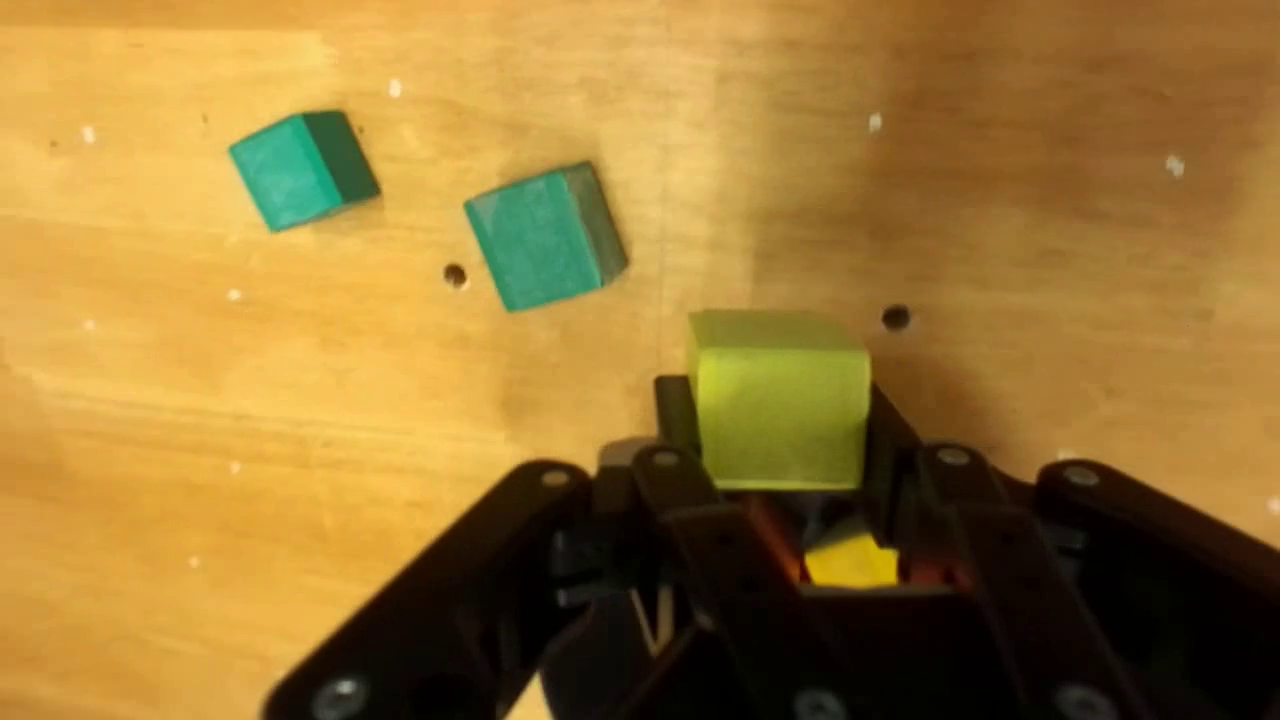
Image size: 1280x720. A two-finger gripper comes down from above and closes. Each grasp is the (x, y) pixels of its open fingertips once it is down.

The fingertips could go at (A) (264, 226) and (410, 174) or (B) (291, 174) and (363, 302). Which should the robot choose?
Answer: A

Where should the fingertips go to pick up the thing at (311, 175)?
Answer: [[294, 91], [362, 232]]

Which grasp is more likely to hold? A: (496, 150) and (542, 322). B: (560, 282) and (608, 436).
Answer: A

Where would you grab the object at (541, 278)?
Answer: [[547, 118], [567, 330]]

